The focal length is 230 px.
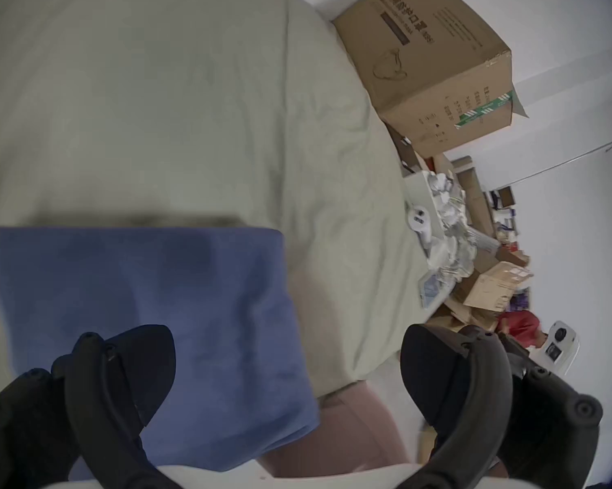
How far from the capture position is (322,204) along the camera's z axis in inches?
12.14

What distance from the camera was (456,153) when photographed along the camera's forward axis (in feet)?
7.116

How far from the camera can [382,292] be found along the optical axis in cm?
38.4

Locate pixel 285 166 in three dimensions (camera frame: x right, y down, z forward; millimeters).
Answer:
(-24, -95, 271)

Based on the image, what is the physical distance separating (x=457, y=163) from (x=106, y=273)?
2973mm

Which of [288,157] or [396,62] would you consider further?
[396,62]

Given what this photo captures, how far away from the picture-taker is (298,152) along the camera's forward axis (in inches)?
11.59

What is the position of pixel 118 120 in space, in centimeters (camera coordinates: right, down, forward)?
(-16.0, -10.4, 13.4)

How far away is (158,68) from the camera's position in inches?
6.35

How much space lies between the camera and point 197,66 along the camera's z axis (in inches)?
7.75

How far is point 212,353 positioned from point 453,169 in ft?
5.864

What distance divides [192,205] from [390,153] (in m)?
0.586

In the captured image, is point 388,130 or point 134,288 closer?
point 134,288

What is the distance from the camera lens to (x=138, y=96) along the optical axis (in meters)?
0.147

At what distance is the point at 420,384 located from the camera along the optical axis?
0.074m

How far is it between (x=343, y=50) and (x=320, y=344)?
0.896 metres

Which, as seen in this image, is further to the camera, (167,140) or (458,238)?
(458,238)

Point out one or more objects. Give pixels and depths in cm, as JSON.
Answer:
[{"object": "blue short-sleeved shirt", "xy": [149, 289], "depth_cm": 12.4}]
